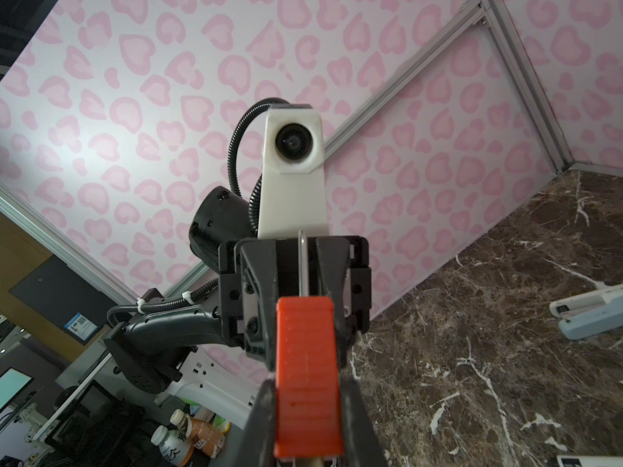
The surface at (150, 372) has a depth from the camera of 40.4 centimeters.
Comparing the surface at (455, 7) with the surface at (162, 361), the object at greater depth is the surface at (455, 7).
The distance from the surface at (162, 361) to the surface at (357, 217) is 51.0 centimeters.
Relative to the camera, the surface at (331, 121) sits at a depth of 65.0 centimeters.
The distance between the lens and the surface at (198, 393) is 43.4 centimeters.
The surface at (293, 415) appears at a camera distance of 8.2 centimeters.
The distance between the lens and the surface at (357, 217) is 73.3 centimeters.
